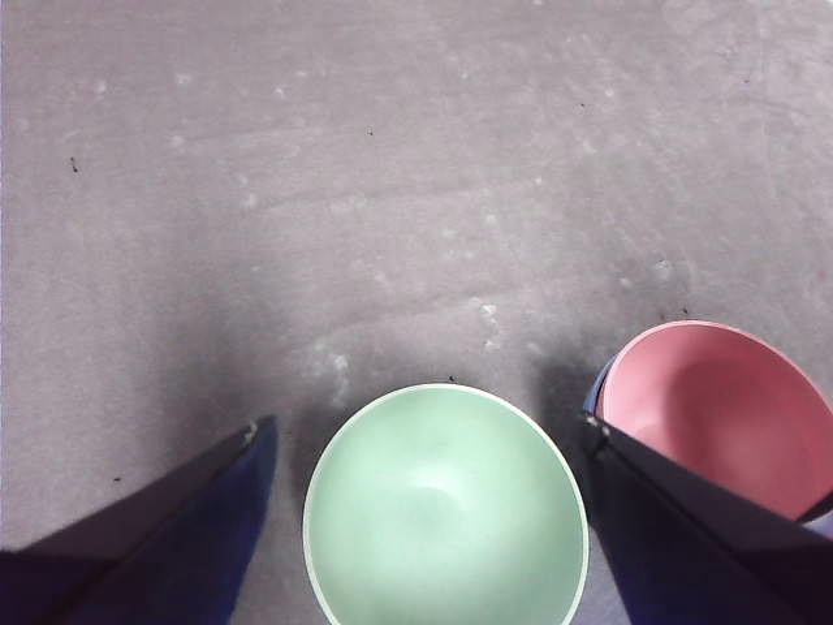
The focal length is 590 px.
sideways + vertical offset from gripper axis to the green bowl at pixel 441,507
[a] right 1 centimeter and down 18 centimeters
[b] right 1 centimeter and up 18 centimeters
-> a
Tell me the gap between the fingertips and the red bowl at pixel 710,409.
[a] 62 centimeters
[b] 33 centimeters
-> b
Advance the TCP 8 centimeters along its approach direction: would it remain short of the green bowl at pixel 441,507?
[a] No
[b] Yes
-> b
